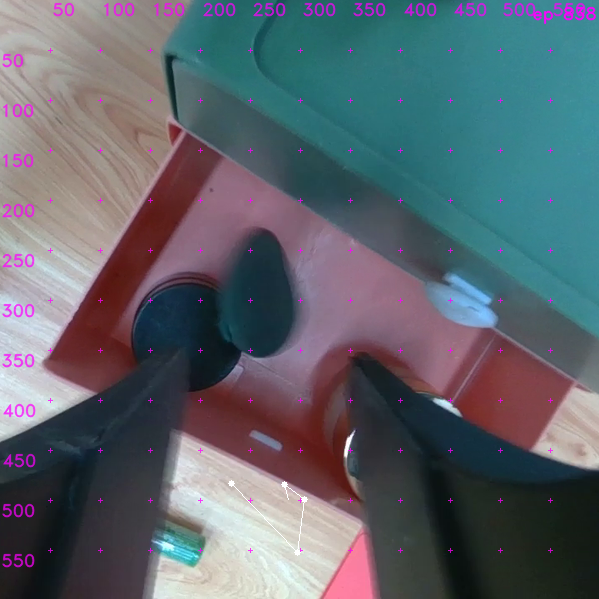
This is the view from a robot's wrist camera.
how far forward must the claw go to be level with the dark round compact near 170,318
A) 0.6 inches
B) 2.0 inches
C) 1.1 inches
B
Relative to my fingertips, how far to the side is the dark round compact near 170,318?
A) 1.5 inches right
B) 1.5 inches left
B
